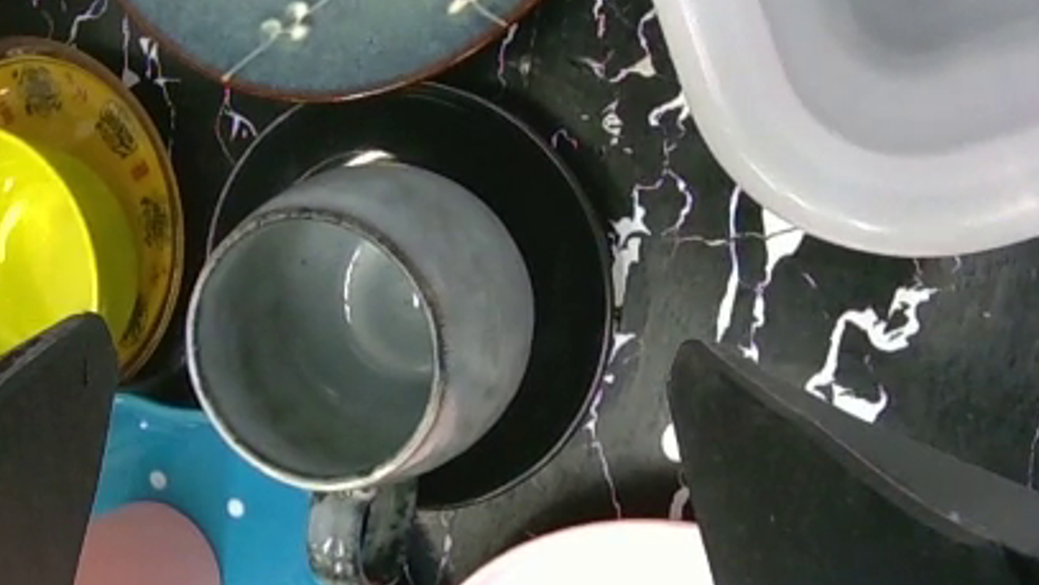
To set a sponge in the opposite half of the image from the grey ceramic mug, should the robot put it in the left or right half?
right
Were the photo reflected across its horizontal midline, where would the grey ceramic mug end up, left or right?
left
